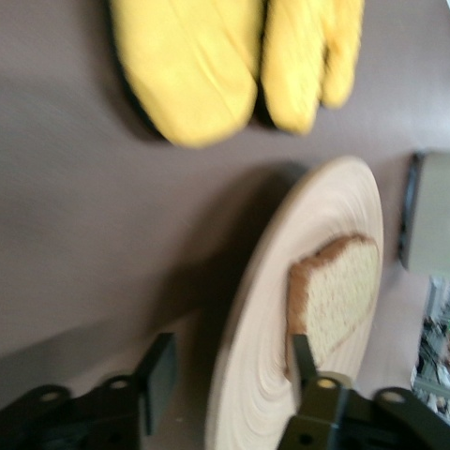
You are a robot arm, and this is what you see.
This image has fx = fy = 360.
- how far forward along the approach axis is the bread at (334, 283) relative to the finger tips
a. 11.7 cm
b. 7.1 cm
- a. 11.7 cm
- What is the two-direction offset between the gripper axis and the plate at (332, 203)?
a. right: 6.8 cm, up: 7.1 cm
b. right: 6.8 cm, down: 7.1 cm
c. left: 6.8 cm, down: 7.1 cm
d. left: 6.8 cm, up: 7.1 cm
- a. right: 6.8 cm, up: 7.1 cm
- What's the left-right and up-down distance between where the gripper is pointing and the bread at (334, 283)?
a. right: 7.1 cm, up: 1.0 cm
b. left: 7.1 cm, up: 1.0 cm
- a. right: 7.1 cm, up: 1.0 cm
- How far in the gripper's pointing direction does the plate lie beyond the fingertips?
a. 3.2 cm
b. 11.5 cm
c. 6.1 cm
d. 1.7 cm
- b. 11.5 cm
